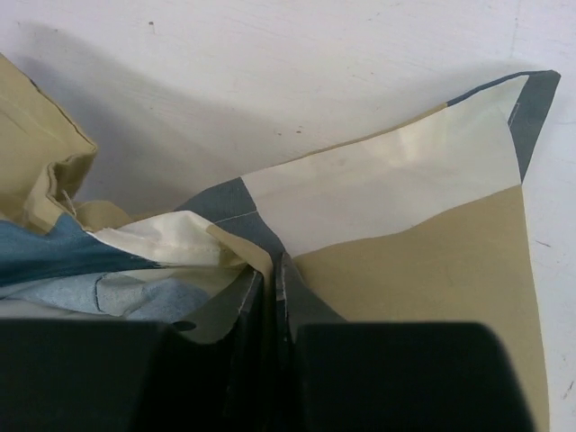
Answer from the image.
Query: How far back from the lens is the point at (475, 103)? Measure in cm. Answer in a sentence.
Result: That's 24.4 cm.
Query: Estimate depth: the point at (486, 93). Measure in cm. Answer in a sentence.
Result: That's 24.3 cm.
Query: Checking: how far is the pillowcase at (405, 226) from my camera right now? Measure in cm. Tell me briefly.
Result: About 24.9 cm.
